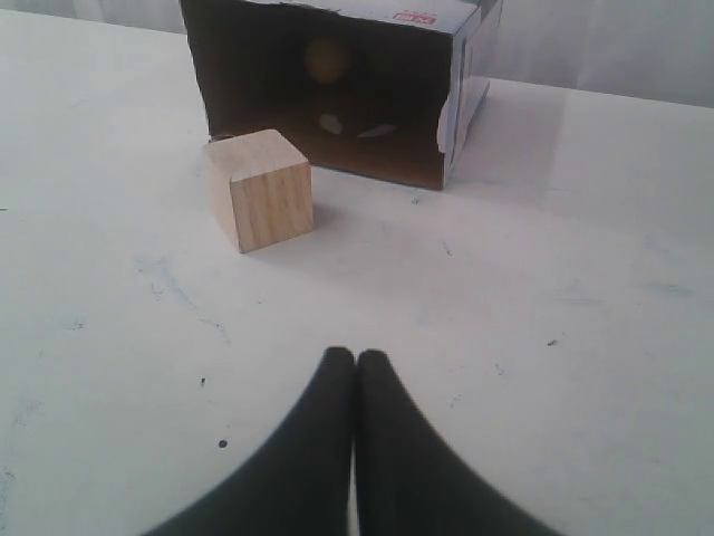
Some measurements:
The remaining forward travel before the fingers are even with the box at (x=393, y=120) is 0.355 m.
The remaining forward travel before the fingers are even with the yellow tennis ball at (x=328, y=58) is 0.365 m.
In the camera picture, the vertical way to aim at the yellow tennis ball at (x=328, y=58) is up.
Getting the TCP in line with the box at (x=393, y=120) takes 0.035 m right and 0.010 m up.
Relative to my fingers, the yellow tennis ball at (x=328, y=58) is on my left.
